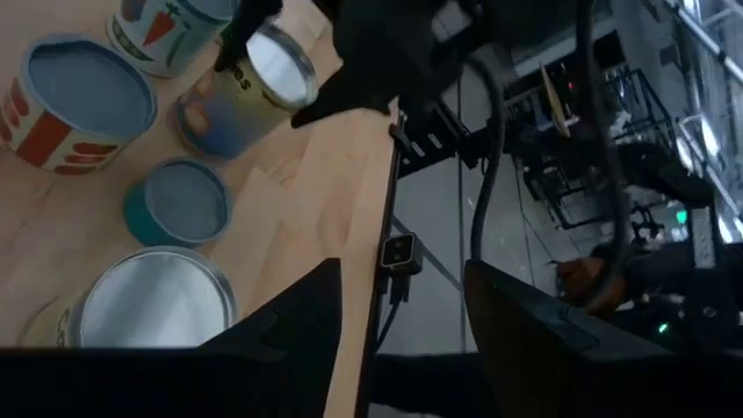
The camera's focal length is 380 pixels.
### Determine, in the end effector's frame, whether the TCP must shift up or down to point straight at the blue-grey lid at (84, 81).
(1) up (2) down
(1) up

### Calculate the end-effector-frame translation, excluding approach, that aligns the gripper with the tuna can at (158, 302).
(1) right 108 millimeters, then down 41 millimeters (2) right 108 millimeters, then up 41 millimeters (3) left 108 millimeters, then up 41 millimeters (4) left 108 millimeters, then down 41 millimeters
(4) left 108 millimeters, then down 41 millimeters

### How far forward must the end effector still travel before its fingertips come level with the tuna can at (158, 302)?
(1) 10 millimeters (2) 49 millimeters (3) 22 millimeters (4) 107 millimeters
(2) 49 millimeters

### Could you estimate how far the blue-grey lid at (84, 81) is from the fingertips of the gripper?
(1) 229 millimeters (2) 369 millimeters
(1) 229 millimeters

